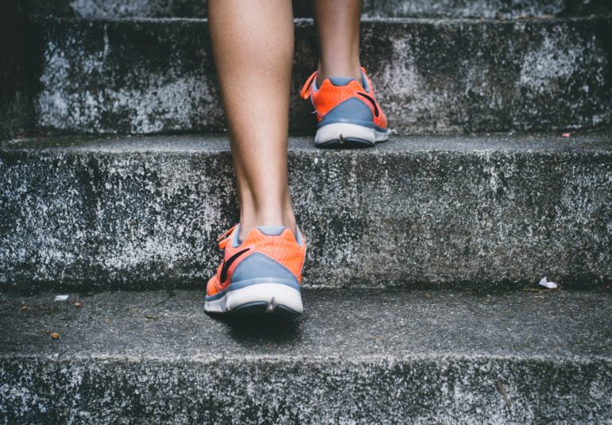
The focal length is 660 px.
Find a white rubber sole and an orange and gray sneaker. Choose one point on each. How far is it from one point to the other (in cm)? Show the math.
White rubber sole: pixel (258, 299), depth ≈ 60.8 cm
Orange and gray sneaker: pixel (258, 272), depth ≈ 61.6 cm
Gap in the image plane ≈ 2.4 cm
Depth gap = 61.6 − 60.8 = 0.8 cm
Total distance = √(gap in the image plane² + depth gap²) = √(2.4² + 0.8²) = 2.5 cm
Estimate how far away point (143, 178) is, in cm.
74.3
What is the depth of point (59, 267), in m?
0.745
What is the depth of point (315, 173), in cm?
74.5
